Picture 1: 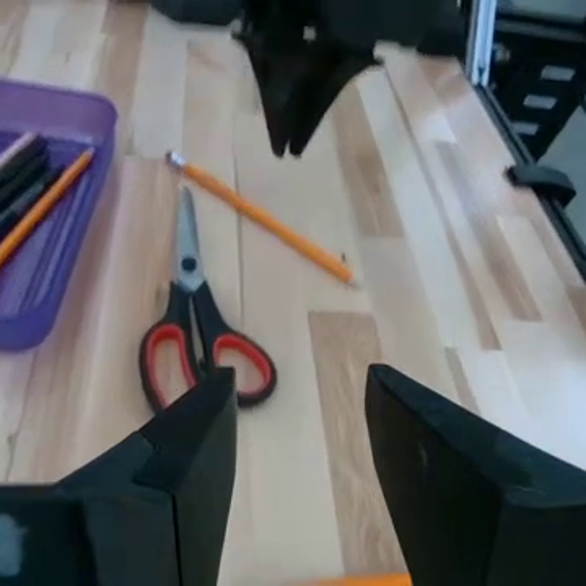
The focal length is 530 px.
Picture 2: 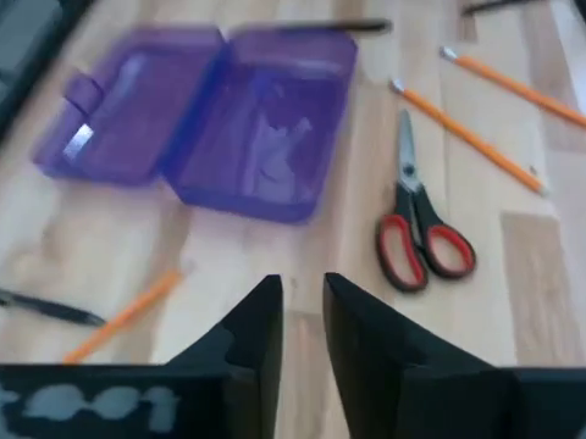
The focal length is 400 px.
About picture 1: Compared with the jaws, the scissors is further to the left in the image.
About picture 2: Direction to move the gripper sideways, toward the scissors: right.
